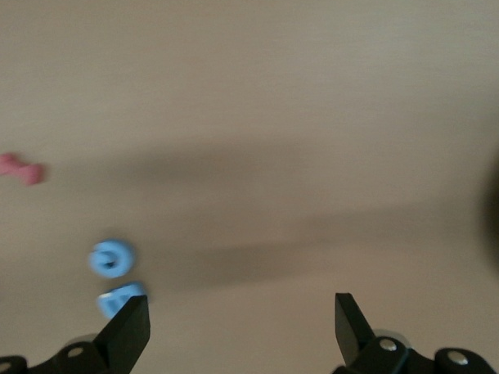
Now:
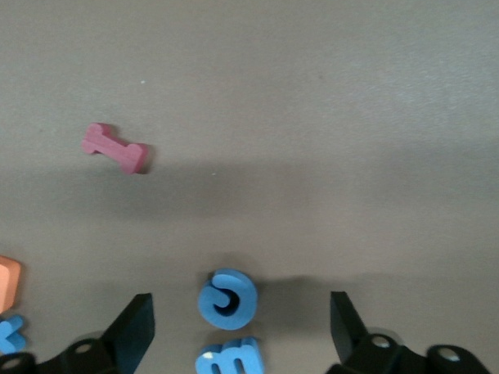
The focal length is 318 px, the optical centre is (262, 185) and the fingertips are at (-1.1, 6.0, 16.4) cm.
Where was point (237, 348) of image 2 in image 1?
[122, 288]
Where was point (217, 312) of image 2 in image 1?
[105, 267]
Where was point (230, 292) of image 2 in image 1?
[111, 253]
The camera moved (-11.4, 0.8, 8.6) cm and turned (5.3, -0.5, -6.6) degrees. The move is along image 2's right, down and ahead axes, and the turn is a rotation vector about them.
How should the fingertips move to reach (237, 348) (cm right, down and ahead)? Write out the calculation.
Match in image 1: (122, 288)
Lens distortion: small
Without the rotation = (122, 288) rotated by (-5.3, 0.5, 6.6) degrees = (108, 304)
Parallax in x = 108 − 237 = -129 px
Pixels from centre = 108 − 262 = -154 px
Depth = (focal length × move right − pixels from centre × move ahead) / parallax = (318 × (-11.4) − (-154) × 8.6) / (-129) = (-3625.2 − (-1324.4)) / (-129) = -2300.8 / (-129) = 17.8 cm
Right of the camera = (x − centre x) × depth / focal length = (237 − 262) × 17.8 / 318 = -1.4 cm
Down from the camera = (y − centre y) × depth / focal length = (348 − 185) × 17.8 / 318 = 9.1 cm
Offset = (right, down, depth) − fingertips = (-1.4, 9.1, 17.8) − (-1.1, 6.0, 16.4) = (-0.3, 3.1, 1.4) cm
Between the fingers? no
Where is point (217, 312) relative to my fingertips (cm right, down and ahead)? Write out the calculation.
Match in image 1: (105, 267)
Lens distortion: small
Without the rotation = (105, 267) rotated by (-5.3, 0.5, 6.6) degrees = (94, 280)
Parallax in x = 94 − 217 = -123 px
Pixels from centre = 94 − 262 = -168 px
Depth = (focal length × move right − pixels from centre × move ahead) / parallax = (318 × (-11.4) − (-168) × 8.6) / (-123) = (-3625.2 − (-1444.8)) / (-123) = -2180.4 / (-123) = 17.7 cm
Right of the camera = (x − centre x) × depth / focal length = (217 − 262) × 17.7 / 318 = -2.5 cm
Down from the camera = (y − centre y) × depth / focal length = (312 − 185) × 17.7 / 318 = 7.1 cm
Offset = (right, down, depth) − fingertips = (-2.5, 7.1, 17.7) − (-1.1, 6.0, 16.4) = (-1.4, 1.1, 1.3) cm
Between the fingers? maybe
